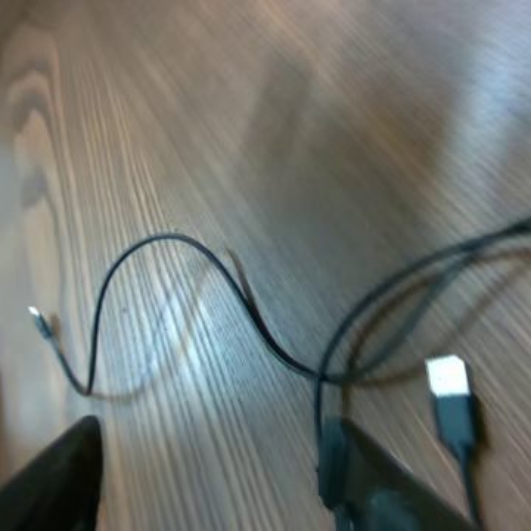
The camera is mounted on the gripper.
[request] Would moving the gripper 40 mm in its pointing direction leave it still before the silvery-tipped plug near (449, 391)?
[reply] Yes
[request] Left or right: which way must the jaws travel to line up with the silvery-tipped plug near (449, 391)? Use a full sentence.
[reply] The lateral correction needed for the silvery-tipped plug near (449, 391) is to the right.
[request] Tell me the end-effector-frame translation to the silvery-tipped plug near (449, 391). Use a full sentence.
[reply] In gripper coordinates, the offset from the fingertips to the silvery-tipped plug near (449, 391) is 83 mm right, 42 mm down and 66 mm forward.
